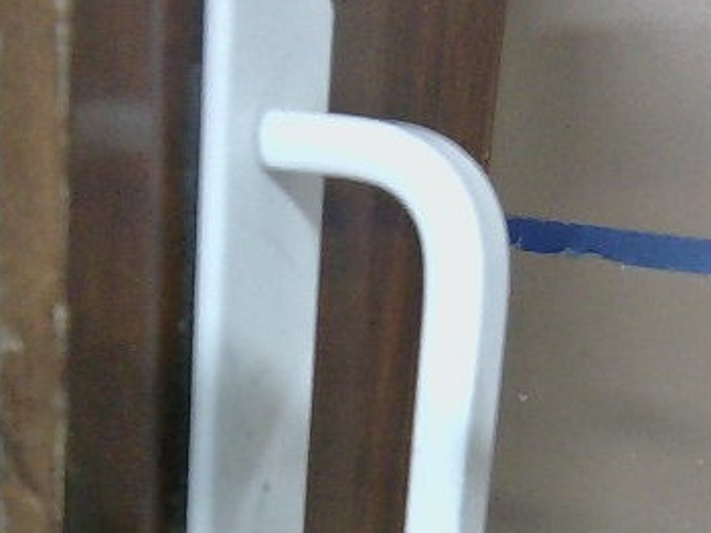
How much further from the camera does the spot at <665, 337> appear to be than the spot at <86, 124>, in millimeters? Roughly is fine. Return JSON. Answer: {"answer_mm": 145}
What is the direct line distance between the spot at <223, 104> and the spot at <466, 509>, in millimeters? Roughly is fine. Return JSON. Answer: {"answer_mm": 63}
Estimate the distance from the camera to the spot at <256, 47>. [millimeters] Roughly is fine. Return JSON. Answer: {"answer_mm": 131}
